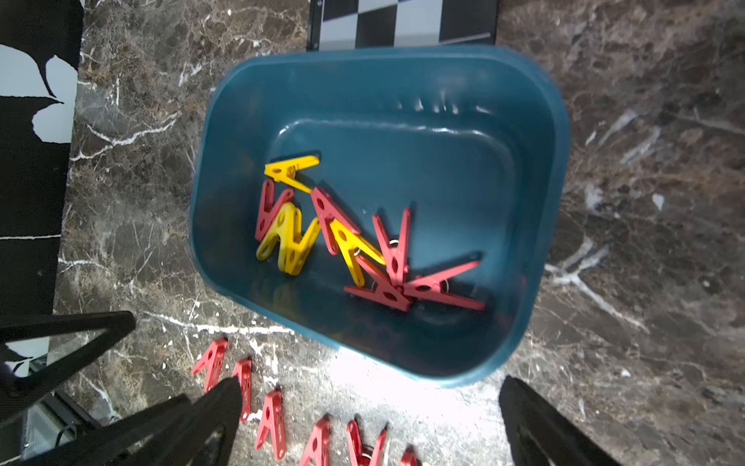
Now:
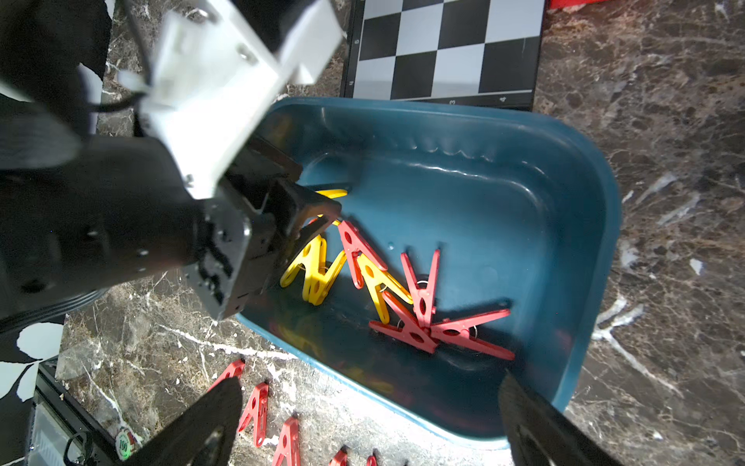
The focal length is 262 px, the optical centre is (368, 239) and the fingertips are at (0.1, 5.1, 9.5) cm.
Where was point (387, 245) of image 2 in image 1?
[360, 210]
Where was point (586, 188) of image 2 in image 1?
[540, 124]
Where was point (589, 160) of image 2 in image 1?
[540, 90]
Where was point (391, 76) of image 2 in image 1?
[354, 34]
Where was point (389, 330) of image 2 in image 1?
[364, 292]
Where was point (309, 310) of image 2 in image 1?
[286, 280]
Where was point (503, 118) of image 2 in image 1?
[459, 53]
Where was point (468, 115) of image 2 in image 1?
[426, 55]
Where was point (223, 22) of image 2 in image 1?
out of view
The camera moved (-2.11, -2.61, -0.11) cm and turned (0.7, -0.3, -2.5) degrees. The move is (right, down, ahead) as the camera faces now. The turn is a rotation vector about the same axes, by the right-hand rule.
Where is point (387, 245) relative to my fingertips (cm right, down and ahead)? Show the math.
Match in image 1: (360, 210)
Lens distortion: small
With the camera's turn undone = (360, 210) rotated by (-0.7, 0.3, 2.5) degrees = (363, 213)
Shift in y = 213 - 245 = -32 px
Pixels from centre = 213 - 239 = -26 px
Depth = (focal length * move down - pixels from centre * move ahead) / shift = (262 * (-2.61) - (-26) * (-0.11)) / (-32) = (-683.82 - 2.86) / (-32) = -686.68 / (-32) = 21.5 cm
Right of the camera = (x - centre x) * depth / focal length = (387 - 368) * 21.5 / 262 = 1.6 cm
Down from the camera = (y - centre y) * depth / focal length = (245 - 239) * 21.5 / 262 = 0.5 cm
Offset = (right, down, depth) - fingertips = (1.6, 0.5, 21.5) - (0.1, 5.1, 9.5) = (1.5, -4.6, 12.0) cm
Is that point where the fingertips would close? no
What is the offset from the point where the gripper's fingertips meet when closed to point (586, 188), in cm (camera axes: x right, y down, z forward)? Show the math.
Match in image 1: (540, 124)
Lens distortion: small
With the camera's turn undone = (540, 124) rotated by (-0.7, 0.3, 2.5) degrees = (546, 135)
Shift in y = 135 - 188 = -53 px
Pixels from centre = 135 - 239 = -104 px
Depth = (focal length * move down - pixels from centre * move ahead) / shift = (262 * (-2.61) - (-104) * (-0.11)) / (-53) = (-683.82 - 11.44) / (-53) = -695.26 / (-53) = 13.1 cm
Right of the camera ≈ 11.0 cm
Down from the camera ≈ -2.4 cm
Offset = (right, down, depth) - fingertips = (11.0, -2.4, 13.1) - (0.1, 5.1, 9.5) = (10.9, -7.5, 3.6) cm
Is that point where the fingertips would close? no
